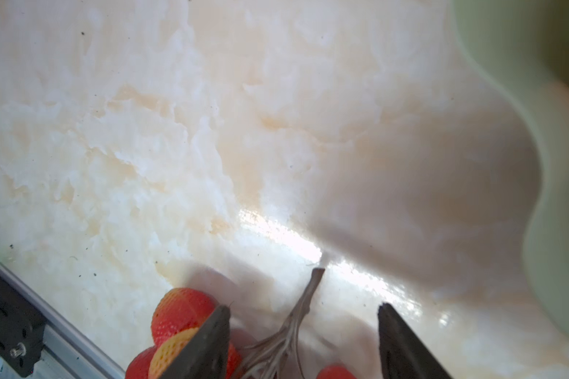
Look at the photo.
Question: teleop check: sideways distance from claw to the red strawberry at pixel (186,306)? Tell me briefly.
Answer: About 0.066 m left, I think.

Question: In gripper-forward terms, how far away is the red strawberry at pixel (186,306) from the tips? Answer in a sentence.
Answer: It's 0.036 m.

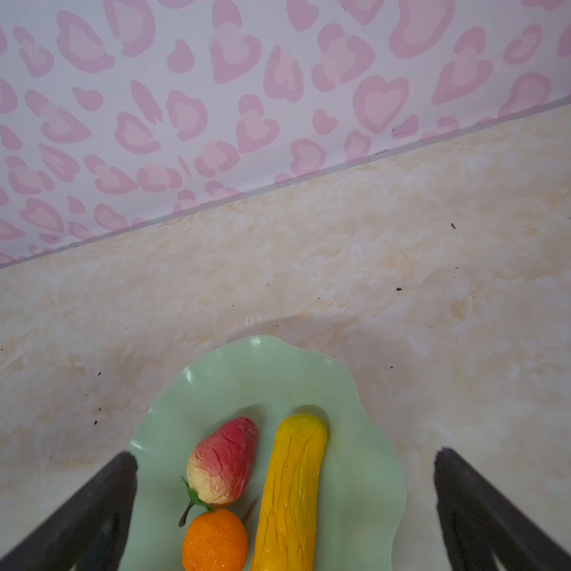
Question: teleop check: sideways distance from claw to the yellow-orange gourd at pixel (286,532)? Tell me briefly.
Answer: About 0.005 m right, I think.

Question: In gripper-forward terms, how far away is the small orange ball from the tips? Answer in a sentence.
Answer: It's 0.070 m.

